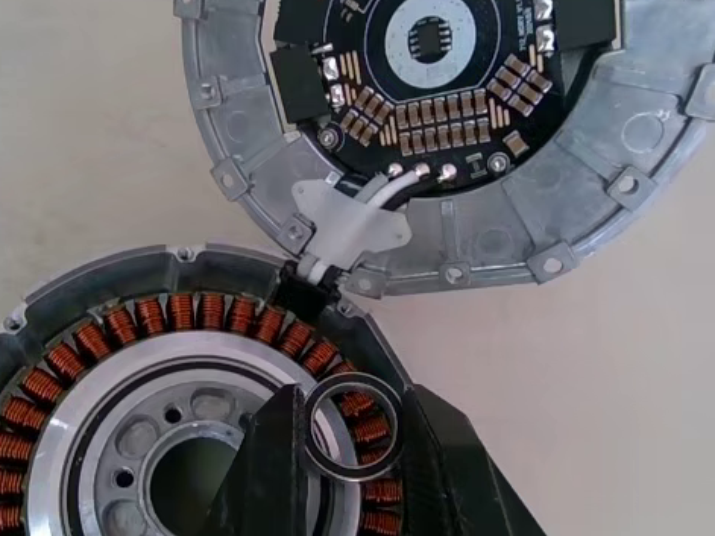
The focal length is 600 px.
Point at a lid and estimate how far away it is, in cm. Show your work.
Location: (460, 119)
Edges: (198, 124), (708, 124)
Size in the image = 708 - 198 = 510 px
Real size ≈ 8.0 cm
Depth = focal length × real size / size in the image = 600 × 8.0 / 510 = 9.4 cm
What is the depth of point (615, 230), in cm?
9.1
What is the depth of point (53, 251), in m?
0.140
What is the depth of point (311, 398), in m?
0.097
